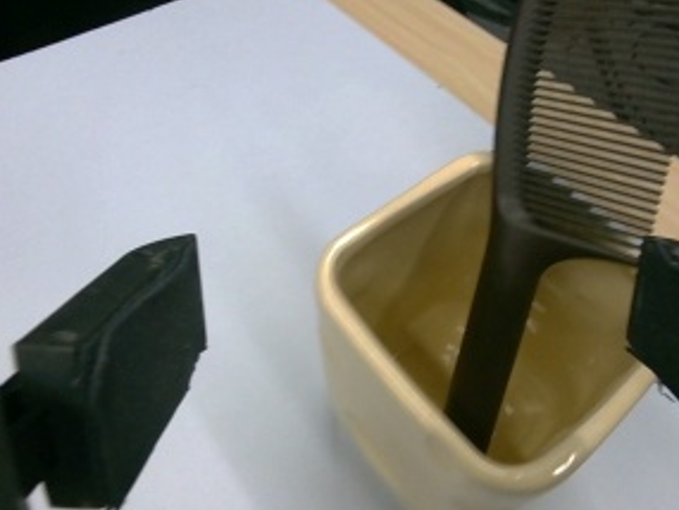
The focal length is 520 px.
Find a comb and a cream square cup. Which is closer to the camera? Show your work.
Comb: pixel (620, 5), depth: about 11.7 cm
Cream square cup: pixel (401, 268), depth: about 18.6 cm
Depths: 11.7 < 18.6
Answer: comb
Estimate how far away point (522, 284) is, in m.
0.143
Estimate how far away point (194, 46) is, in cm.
37.3
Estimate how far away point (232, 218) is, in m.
0.285
